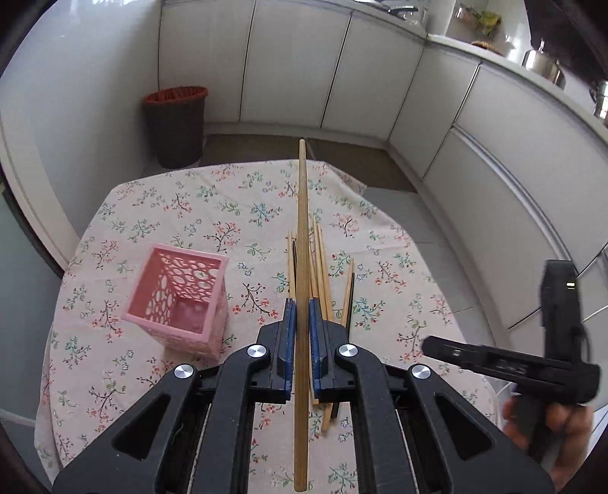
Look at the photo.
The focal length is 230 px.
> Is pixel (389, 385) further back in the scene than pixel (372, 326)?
no
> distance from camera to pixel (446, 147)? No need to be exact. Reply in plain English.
Roughly 762 millimeters from the viewpoint.
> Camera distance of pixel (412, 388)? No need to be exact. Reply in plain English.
Somewhere near 61 millimeters.
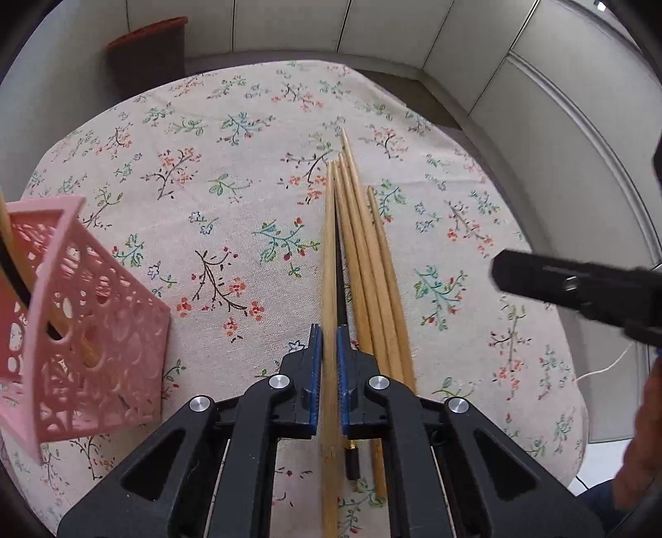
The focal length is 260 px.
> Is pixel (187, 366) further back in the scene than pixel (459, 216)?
no
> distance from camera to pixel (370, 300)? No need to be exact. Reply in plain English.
Roughly 149 millimeters from the viewpoint.
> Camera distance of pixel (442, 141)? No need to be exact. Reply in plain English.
Somewhere near 254 millimeters.
